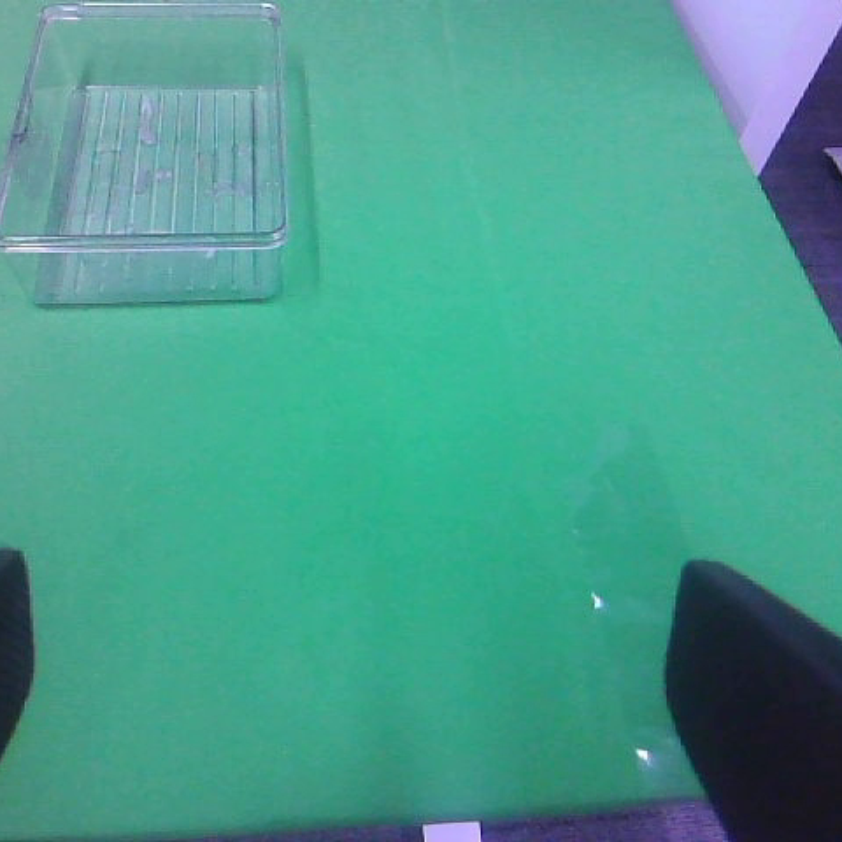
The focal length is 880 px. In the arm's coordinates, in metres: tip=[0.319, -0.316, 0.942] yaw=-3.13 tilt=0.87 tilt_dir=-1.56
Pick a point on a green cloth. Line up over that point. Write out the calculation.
Green cloth: at (355, 530)
Going straight down, the gripper lands at: (344, 777)
Offset right in the image ≈ 0.004 m
Offset up in the image ≈ 0.095 m
Image right, in the arm's axes = (cos(yaw), sin(yaw)) = (cos(-3.13), sin(-3.13)) = (-1.000, -0.012)
Image up, in the arm's axes = (-sin(yaw), cos(yaw)) = (0.012, -1.000)
Move = offset right × image right + offset up × image up = 0.004 × (-1.000, -0.012) + 0.095 × (0.012, -1.000) = (-0.003, -0.095) m
Target = tip + move = (0.319, -0.316) + (-0.003, -0.095) = (0.316, -0.411) m
Distance to move = √((-0.003)² + (-0.095)²) = 0.095 m
Lined up before the move (within 0.02 m)? 0.095 ≥ 0.02, so no
